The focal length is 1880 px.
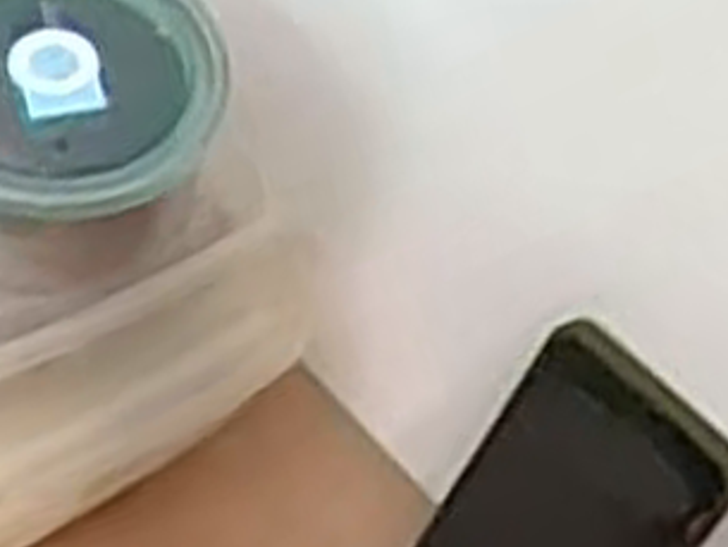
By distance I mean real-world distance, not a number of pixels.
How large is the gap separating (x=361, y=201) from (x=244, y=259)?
5.0 cm

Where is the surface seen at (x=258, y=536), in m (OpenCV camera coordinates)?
(-0.040, 0.101, 0.723)

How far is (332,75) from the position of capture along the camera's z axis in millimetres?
662

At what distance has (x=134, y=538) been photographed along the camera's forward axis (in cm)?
72.2

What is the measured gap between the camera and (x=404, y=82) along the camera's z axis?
26.19 inches

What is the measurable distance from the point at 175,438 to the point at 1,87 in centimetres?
15.6

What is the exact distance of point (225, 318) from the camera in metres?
0.691

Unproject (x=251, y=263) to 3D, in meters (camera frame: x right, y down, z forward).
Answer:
(-0.041, -0.004, 0.691)

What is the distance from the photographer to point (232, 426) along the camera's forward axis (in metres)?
0.746

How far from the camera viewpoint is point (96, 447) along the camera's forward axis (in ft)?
2.191

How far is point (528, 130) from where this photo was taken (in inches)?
26.75

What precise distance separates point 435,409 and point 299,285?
0.074m

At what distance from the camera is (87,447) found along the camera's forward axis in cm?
66.5

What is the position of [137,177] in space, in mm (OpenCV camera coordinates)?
(-70, -30, 583)

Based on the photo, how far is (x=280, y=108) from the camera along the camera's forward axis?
66.7 cm

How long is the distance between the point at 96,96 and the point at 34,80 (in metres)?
0.020
